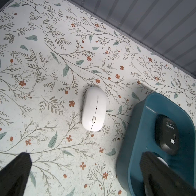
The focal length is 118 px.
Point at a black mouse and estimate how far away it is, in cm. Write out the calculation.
Pixel: (167, 135)
Edges: (154, 135), (178, 134)
Apparent span = √((178 − 154)² + (135 − 134)²) = 24 px
Actual span ≈ 6.3 cm
Distance = focal length × actual span / apparent span = 118 × 6.3 / 24 = 31.0 cm
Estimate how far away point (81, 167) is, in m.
0.26
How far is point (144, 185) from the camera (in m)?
0.28
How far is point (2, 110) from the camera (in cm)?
25.2
